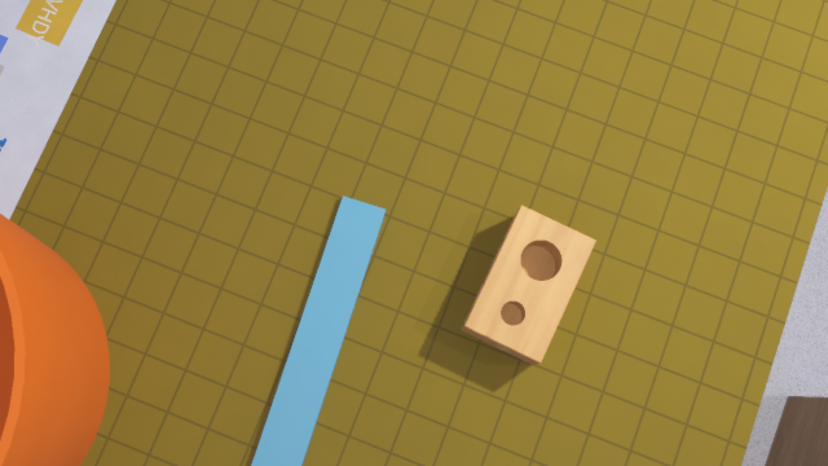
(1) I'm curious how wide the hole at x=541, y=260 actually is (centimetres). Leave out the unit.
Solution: 2.1
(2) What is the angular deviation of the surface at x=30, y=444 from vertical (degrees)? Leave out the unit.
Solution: 4
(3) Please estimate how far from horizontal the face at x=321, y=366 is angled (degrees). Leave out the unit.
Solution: 0
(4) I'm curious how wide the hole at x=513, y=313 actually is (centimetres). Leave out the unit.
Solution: 1.2
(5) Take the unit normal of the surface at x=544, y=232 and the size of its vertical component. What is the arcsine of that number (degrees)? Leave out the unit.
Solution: 89
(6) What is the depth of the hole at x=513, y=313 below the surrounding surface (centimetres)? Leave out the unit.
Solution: 1.5
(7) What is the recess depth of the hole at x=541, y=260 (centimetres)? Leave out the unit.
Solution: 1.9
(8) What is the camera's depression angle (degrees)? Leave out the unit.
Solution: 80
